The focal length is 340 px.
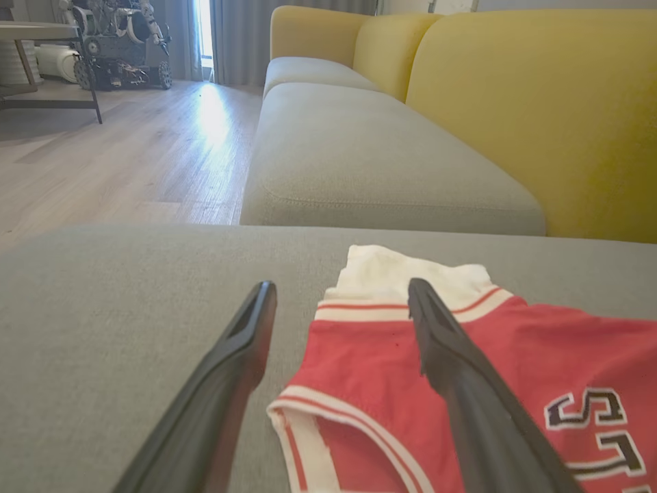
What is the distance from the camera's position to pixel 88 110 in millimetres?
2046

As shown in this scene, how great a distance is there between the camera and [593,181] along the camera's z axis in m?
0.572

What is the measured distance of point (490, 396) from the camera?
63mm

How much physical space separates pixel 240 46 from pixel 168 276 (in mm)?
3549

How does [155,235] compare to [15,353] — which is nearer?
[15,353]

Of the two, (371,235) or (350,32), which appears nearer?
(371,235)

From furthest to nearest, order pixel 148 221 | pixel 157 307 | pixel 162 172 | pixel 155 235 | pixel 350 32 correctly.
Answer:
pixel 350 32, pixel 162 172, pixel 148 221, pixel 155 235, pixel 157 307

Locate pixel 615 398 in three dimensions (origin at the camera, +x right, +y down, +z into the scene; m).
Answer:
(0.182, 0.096, 0.195)

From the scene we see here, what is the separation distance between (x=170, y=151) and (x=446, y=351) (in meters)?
1.784

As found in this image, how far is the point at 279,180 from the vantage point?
571 mm

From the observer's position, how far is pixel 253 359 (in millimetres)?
80

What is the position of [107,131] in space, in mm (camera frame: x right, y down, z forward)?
(-1136, -589, 1752)

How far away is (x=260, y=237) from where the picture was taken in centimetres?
36.0

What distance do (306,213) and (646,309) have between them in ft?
1.397

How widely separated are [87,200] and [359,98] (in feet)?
3.253

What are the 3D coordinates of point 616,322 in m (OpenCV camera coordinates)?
(0.222, 0.058, 0.241)

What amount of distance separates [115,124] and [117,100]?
61.8 centimetres

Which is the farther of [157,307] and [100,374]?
[157,307]

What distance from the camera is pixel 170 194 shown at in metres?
1.240

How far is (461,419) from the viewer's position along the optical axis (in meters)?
0.066

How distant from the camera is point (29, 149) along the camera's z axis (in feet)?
4.784

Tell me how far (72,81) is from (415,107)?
9.147 feet

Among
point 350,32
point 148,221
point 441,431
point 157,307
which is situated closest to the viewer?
point 441,431
